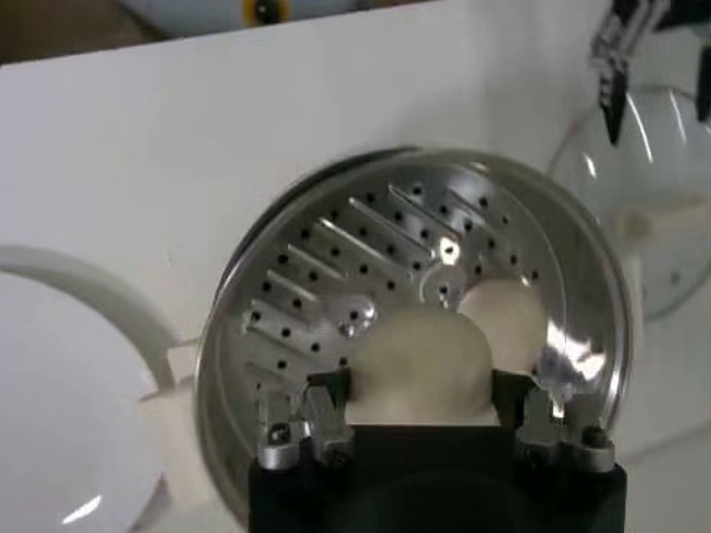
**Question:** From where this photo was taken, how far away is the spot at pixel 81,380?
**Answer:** About 46.5 centimetres.

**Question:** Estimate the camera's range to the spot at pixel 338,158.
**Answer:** About 47.2 centimetres.

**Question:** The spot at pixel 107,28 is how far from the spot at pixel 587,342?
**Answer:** About 109.3 centimetres.

